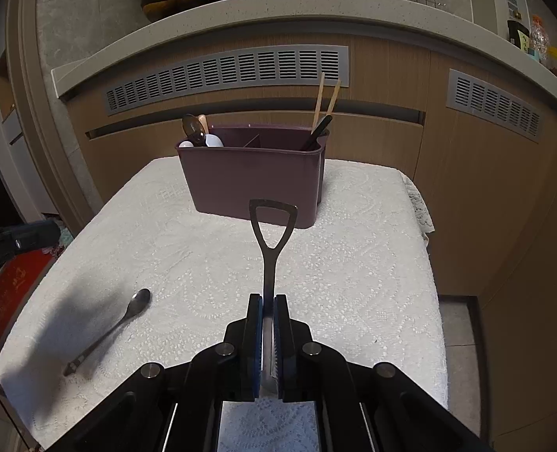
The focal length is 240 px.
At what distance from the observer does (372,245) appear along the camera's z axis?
0.274 metres

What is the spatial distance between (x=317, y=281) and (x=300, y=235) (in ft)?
0.233

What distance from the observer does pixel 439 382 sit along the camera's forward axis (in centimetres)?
14.2

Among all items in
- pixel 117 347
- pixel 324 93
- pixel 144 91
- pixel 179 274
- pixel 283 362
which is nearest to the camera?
pixel 283 362

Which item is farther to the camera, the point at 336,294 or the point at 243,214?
the point at 243,214

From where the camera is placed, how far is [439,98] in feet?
1.068

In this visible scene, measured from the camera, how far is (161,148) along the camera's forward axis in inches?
20.70

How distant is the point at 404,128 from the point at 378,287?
323 mm

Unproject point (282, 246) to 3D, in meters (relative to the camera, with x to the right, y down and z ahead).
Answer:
(0.002, 0.014, 0.165)

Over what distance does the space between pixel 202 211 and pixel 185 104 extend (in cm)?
27.5

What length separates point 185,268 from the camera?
0.261 m

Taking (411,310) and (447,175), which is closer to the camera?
(411,310)

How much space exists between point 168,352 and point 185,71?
0.489m

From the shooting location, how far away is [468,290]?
1.991 feet

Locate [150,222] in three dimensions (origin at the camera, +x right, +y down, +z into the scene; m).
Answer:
(-0.194, -0.007, 0.331)

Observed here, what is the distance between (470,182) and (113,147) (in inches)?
35.80

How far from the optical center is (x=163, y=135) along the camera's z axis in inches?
19.76

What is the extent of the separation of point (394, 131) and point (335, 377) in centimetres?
45.1

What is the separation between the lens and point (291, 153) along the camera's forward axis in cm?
23.9

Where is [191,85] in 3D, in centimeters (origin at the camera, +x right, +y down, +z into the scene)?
(-17.3, -29.1, 41.3)

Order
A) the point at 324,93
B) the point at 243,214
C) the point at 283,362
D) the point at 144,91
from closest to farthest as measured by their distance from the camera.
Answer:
1. the point at 283,362
2. the point at 243,214
3. the point at 324,93
4. the point at 144,91

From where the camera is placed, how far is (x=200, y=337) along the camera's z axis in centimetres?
19.6

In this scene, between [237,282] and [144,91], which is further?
[144,91]
